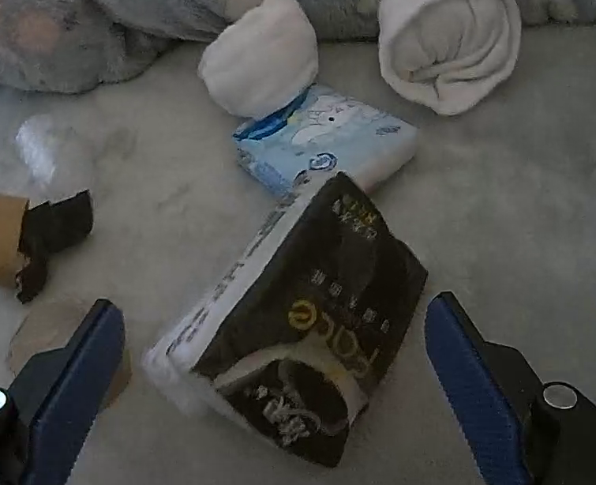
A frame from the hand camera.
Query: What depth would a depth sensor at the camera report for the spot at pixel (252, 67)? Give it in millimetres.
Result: 210 millimeters
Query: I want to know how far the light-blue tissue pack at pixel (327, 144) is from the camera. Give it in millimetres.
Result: 190 millimeters
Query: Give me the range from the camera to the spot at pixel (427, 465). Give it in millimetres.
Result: 132 millimeters
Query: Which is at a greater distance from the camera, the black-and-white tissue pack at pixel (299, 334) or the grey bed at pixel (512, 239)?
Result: the grey bed
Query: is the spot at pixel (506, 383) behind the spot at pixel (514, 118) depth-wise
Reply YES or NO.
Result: NO
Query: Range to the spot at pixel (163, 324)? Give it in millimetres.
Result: 185 millimeters
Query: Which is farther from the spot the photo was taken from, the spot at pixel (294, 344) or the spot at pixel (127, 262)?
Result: the spot at pixel (127, 262)
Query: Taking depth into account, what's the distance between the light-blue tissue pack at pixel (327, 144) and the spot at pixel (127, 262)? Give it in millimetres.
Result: 102 millimeters
